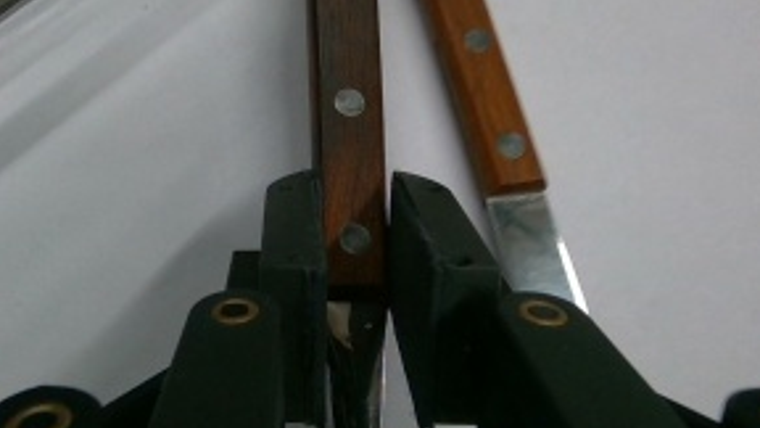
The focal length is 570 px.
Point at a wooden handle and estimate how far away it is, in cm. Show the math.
Pixel: (484, 96)
Endpoints: (436, 38), (489, 20)
Size in pixels = √((489 - 436)² + (38 - 20)²) = 56 px
Actual size ≈ 1.3 cm
Depth = focal length × actual size / size in pixels = 570 × 1.3 / 56 = 13.2 cm
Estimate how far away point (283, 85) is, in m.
0.13
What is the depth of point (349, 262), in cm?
9.0
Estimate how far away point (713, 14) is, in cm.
15.2
